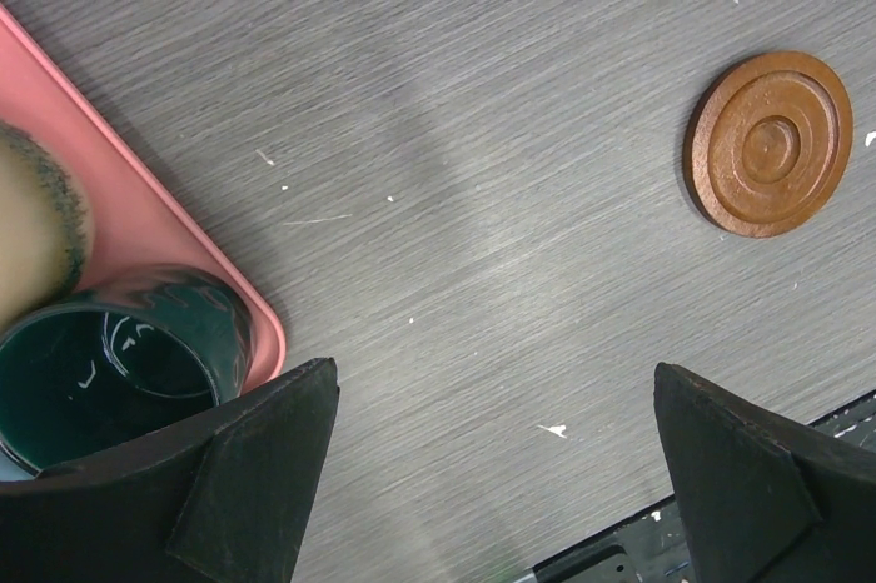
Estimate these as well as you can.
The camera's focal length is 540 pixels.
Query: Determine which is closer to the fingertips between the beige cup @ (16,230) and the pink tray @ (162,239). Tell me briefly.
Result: The beige cup, it's closer.
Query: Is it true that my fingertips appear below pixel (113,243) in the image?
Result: Yes.
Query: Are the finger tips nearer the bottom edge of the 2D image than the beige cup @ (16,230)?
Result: Yes.
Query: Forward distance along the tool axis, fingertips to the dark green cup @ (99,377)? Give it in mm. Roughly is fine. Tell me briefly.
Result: The dark green cup @ (99,377): 67 mm.
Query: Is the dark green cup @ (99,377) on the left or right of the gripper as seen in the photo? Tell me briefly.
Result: My answer: left.
